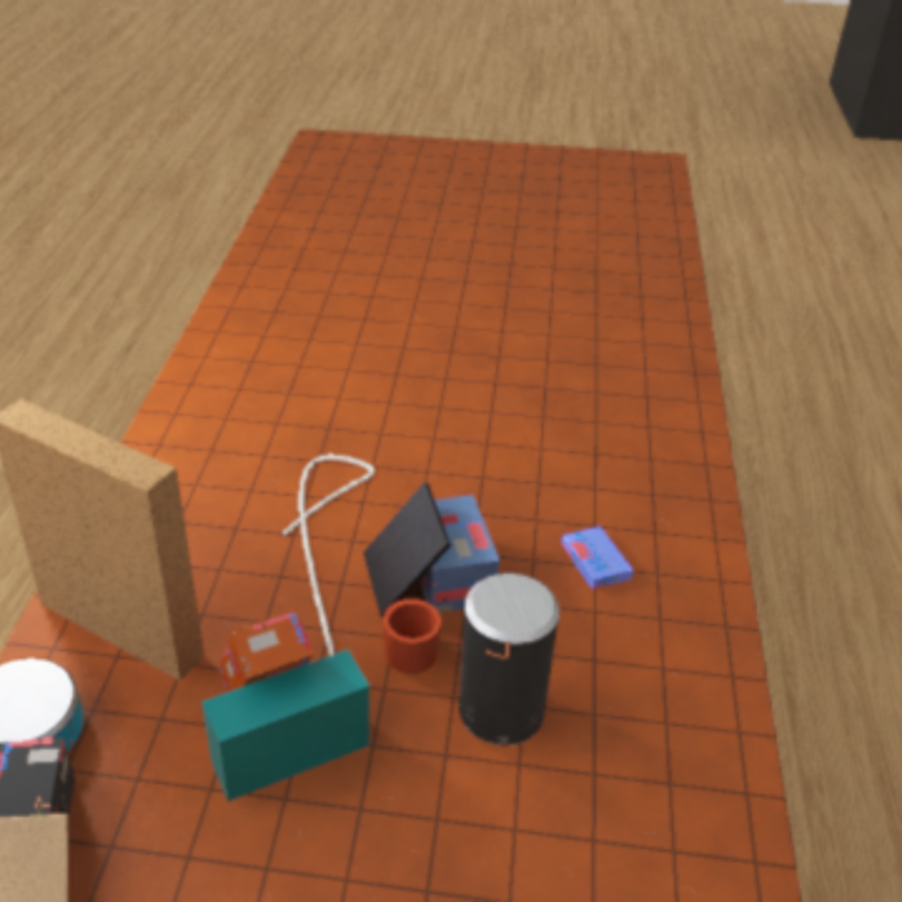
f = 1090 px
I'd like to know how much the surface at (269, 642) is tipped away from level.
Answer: 30°.
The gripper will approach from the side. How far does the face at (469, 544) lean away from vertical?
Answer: 90°.
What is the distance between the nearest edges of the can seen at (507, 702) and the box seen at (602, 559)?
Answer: 128 mm.
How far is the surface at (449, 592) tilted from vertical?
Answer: 0°.
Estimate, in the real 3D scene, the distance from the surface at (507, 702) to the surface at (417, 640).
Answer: 97 mm.
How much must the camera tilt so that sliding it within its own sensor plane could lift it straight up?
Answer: 38°.
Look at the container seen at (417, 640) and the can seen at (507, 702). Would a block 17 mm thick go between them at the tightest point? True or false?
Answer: True.
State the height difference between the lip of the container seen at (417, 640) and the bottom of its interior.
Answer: 36 mm.
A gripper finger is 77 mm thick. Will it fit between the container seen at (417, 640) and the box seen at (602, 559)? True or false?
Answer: True.
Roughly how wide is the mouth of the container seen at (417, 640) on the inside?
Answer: 38 mm.
